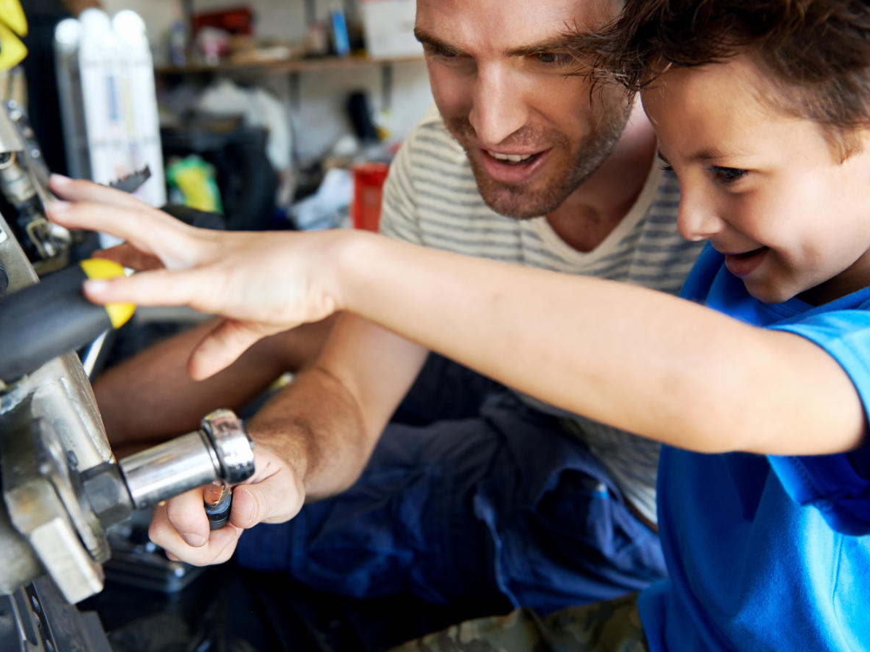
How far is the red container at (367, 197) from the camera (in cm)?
215.0
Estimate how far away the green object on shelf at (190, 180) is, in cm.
259.8
